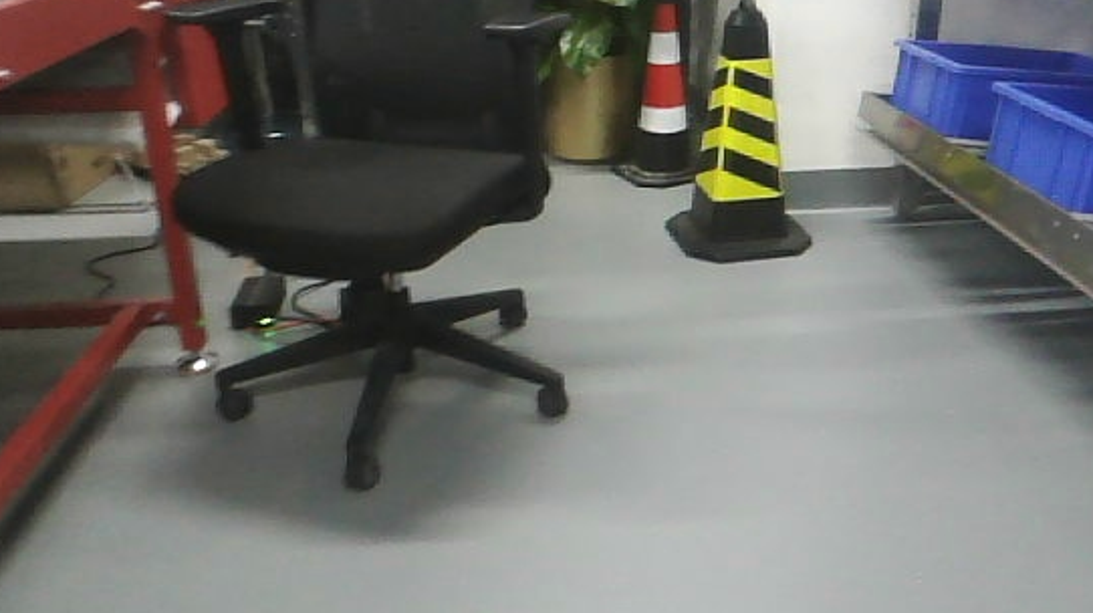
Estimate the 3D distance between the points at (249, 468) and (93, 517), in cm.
24.3
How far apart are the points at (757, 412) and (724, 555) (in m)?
0.42
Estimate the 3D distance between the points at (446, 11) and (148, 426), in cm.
95.7
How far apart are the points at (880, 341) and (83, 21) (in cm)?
157.5
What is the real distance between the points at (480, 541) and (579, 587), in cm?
17.7
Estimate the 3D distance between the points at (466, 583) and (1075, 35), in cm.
220.0
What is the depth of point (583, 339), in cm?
205.2
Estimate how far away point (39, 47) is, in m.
1.35
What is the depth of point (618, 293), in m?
2.28
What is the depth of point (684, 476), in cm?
163.0
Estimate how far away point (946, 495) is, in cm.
155.5
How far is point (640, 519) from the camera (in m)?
1.54
